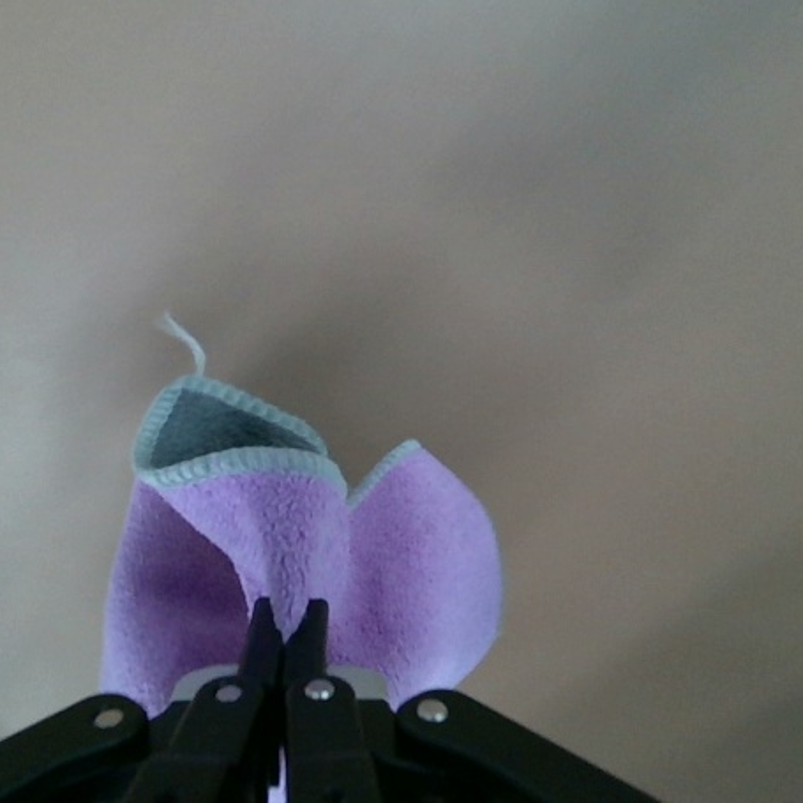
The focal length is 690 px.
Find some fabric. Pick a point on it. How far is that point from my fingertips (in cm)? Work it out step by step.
Where the fingertips would meet: pixel (292, 630), depth: about 16.4 cm
Fabric: pixel (246, 512), depth: about 15.9 cm
Ahead = object depth - fingertip depth = 15.9 - 16.4 = -0.5 cm
Right of the fingertips: about -1.0 cm
Down from the fingertips: about -2.9 cm
Straight-line distance = sqrt(ahead^2 + right^2 + down^2) = sqrt((-0.5)^2 + (-1.0)^2 + (-2.9)^2) = 3.1 cm
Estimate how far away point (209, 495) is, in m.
0.162
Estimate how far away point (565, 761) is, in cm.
9.6
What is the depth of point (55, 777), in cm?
9.6
